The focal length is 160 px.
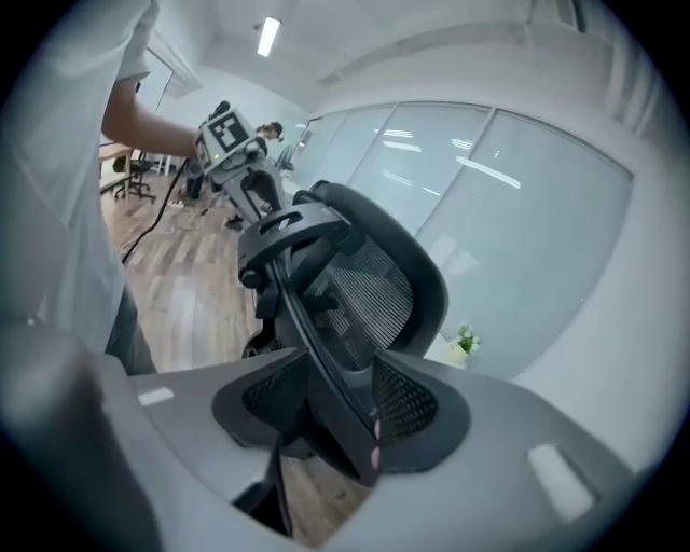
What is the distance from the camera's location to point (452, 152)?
2.910 ft

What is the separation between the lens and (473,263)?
2.607 feet

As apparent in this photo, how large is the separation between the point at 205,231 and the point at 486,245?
268.2 cm

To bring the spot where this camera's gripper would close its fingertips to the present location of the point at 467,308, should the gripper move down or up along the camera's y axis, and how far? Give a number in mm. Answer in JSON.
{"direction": "down", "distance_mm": 155}

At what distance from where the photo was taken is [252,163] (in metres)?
0.248

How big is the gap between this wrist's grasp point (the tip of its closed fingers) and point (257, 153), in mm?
339

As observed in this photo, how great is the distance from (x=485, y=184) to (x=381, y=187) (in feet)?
2.802

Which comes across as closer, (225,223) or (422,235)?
(422,235)

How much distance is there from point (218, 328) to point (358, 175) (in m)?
1.892

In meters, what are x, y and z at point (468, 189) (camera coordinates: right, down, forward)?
(0.794, -0.531, 0.823)

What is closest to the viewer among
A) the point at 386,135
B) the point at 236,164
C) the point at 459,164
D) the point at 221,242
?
the point at 236,164

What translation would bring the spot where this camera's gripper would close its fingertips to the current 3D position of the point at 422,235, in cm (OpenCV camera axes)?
(55.1, -31.0, 94.6)

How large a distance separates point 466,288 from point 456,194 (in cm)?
60.5

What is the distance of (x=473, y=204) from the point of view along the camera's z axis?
80.1 centimetres

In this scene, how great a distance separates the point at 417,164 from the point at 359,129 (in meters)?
1.177

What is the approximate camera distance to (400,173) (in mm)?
1216

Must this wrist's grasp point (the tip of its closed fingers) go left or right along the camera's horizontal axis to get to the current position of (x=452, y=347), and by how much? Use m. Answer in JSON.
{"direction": "right", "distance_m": 0.579}

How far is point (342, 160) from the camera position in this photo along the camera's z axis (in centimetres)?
185.7

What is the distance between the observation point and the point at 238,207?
0.829 ft

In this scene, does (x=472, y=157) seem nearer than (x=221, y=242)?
Yes

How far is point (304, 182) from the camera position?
102.52 inches

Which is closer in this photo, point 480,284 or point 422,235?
point 480,284

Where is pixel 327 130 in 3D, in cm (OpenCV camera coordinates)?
(-28.3, -246.3, 230.5)

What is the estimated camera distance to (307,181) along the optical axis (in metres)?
2.516

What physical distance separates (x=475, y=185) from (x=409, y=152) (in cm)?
67.2

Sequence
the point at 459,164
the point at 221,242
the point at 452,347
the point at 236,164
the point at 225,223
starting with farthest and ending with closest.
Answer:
1. the point at 225,223
2. the point at 221,242
3. the point at 459,164
4. the point at 452,347
5. the point at 236,164

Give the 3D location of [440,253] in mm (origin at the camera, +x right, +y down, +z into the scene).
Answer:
(619, -120, 951)
